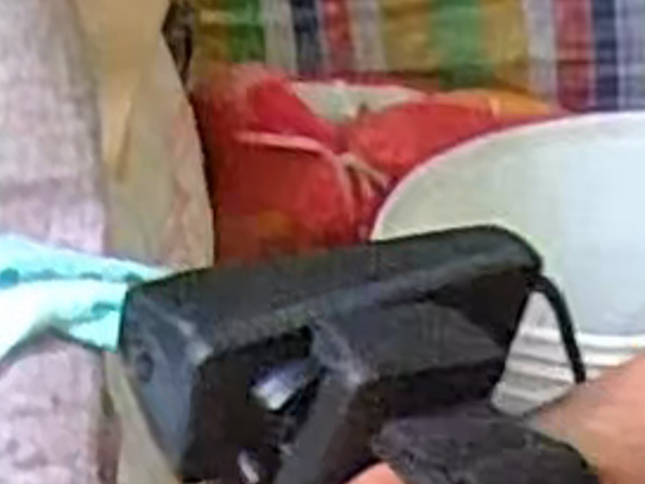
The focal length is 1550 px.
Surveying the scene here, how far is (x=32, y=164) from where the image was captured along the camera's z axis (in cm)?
54.8

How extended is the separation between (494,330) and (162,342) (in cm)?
5.6

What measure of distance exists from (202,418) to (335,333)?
0.087 feet

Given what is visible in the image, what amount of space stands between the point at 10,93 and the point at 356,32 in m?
0.872

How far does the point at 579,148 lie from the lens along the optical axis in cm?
95.9

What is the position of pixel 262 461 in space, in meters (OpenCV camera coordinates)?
(-0.010, 0.036, 0.256)

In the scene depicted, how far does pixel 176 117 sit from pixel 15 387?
0.450 meters

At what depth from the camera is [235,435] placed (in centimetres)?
25.3

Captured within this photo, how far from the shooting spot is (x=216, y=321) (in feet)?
0.809

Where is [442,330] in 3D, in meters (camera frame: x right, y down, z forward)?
(0.020, 0.015, 0.256)

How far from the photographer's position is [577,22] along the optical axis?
1390mm

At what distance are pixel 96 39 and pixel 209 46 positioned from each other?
51.3cm

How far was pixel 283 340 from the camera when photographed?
24.7 cm

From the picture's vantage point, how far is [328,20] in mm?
1398

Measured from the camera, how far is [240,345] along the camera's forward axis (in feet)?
0.805

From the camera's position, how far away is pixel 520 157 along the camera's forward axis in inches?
37.14

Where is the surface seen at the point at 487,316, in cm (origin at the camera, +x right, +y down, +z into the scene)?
(2.8, 1.3, 26.4)
